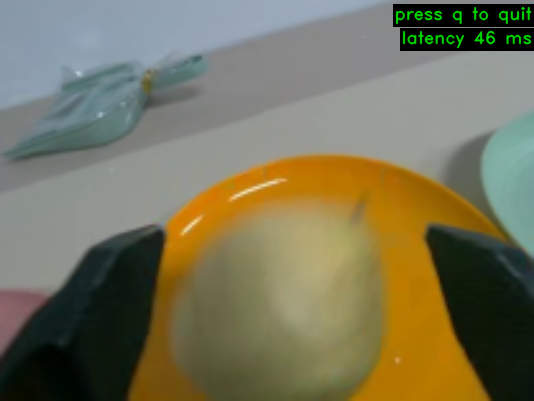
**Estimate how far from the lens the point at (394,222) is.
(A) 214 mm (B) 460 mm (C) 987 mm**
A

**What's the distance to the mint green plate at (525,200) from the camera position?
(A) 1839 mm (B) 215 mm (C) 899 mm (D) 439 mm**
B

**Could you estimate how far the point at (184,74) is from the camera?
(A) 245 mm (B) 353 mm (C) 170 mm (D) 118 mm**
B

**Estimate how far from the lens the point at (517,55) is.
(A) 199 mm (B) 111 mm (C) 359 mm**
C

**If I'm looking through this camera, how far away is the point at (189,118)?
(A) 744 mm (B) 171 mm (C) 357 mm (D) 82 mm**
C

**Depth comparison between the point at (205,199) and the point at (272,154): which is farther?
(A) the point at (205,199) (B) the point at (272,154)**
B

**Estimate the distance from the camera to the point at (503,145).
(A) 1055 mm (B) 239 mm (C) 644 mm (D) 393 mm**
B

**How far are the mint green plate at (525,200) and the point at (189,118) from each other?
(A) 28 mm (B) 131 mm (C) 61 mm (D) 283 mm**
D

